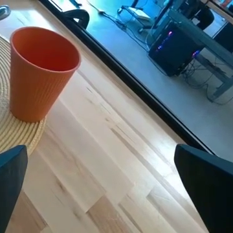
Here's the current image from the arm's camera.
Query: From the camera, how far is pixel 49,35? Roughly is fine. Reply in plain English.
Result: Roughly 26 cm from the viewpoint.
Query: distance camera pixel 63,137
Roughly is fine. Reply in plain English.
Result: Estimated at 30 cm.
Query: Report the depth value at the cup at 41,74. Roughly is fine. Reply in plain English.
Result: I'd say 21 cm.
Query: Depth-wise, which is further back, pixel 221,144 or pixel 75,150? Reply in plain English.
Result: My answer is pixel 221,144.
Query: Along the camera's viewing axis, how much farther is pixel 125,55 than pixel 4,15? Roughly is fine. Reply in plain English.
Result: by 240 cm
Query: Tell me how far into the scene pixel 162,129 sits, measured from the camera. Roughly is fine. Reply in plain English.
Result: Estimated at 44 cm.
Query: Can you measure the cup at 41,74 to pixel 125,55? Roughly is fine. Reply in plain English.
Result: It's about 254 cm.
